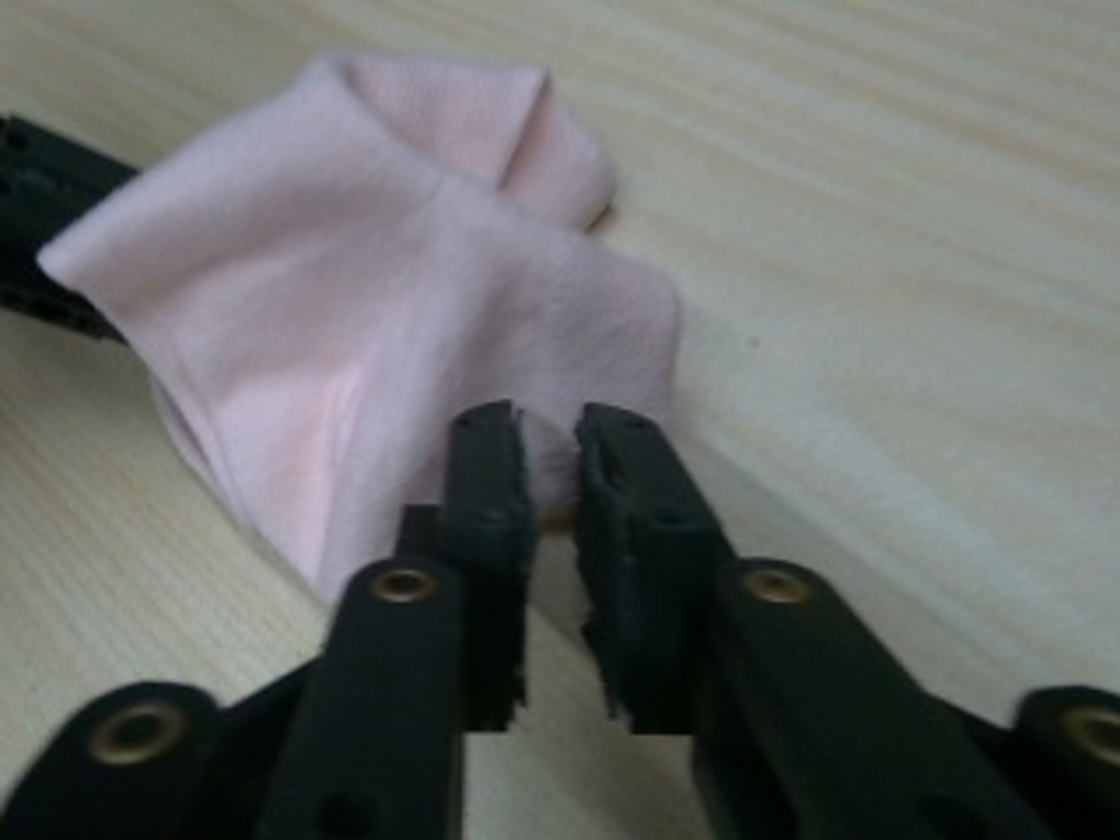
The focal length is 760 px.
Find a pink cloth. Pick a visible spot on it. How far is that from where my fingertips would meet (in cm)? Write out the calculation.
Where the fingertips would meet: pixel (541, 463), depth ≈ 11.2 cm
Pink cloth: pixel (351, 281), depth ≈ 10.8 cm
Forward = object depth − fingertip depth = 10.8 − 11.2 = -0.4 cm
Right of the fingertips ≈ -2.7 cm
Down from the fingertips ≈ -2.6 cm
Distance = √(forward² + right² + down²) = √((-0.4)² + (-2.7)² + (-2.6)²) = 3.8 cm
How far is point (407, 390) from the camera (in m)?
0.090
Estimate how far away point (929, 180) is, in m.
0.122
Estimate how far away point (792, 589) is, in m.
0.067
